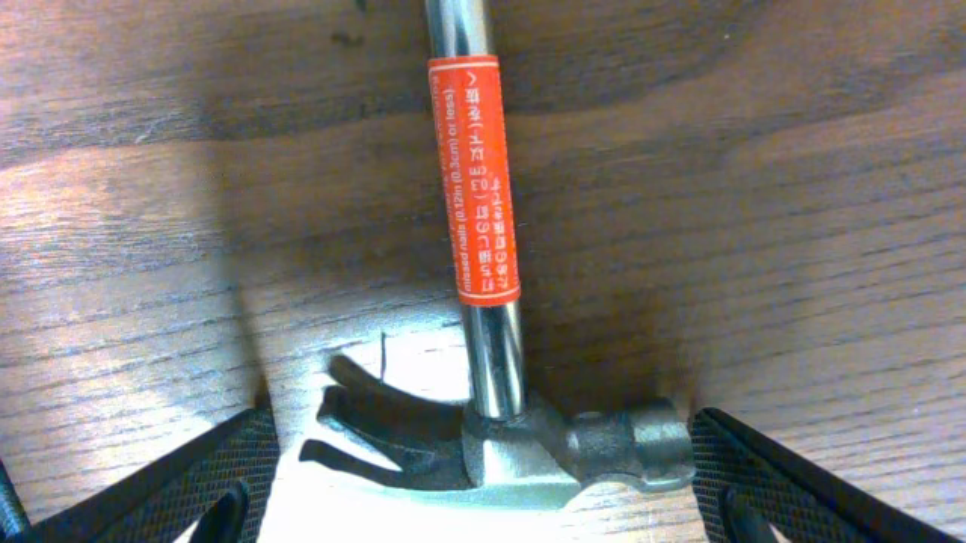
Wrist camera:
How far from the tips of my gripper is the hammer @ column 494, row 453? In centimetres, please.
1.6 centimetres
